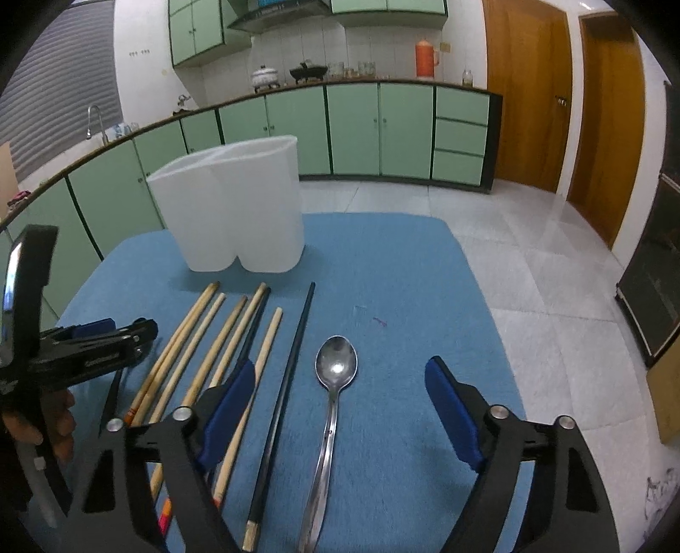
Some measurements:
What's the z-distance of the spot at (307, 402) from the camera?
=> 0.160 m
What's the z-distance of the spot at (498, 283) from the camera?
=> 0.958 m
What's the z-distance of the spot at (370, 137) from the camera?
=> 1.600 m
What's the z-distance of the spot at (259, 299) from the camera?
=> 0.232 m
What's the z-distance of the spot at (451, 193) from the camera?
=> 1.648 m
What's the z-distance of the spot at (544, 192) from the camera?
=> 1.807 m
